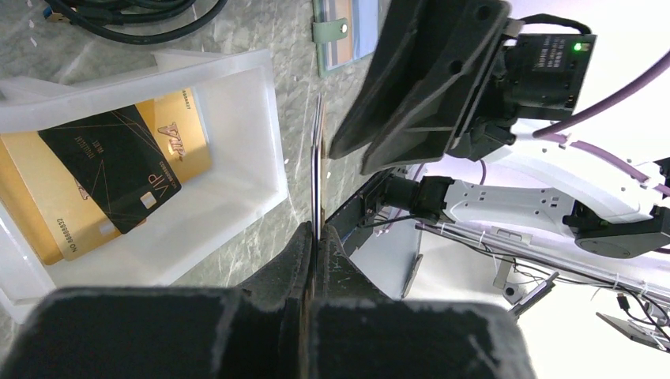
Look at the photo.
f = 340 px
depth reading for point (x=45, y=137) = 18.6 centimeters
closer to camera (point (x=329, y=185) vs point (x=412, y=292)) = point (x=329, y=185)
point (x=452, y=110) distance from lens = 22.2 centimeters
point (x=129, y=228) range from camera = 23.9 centimeters
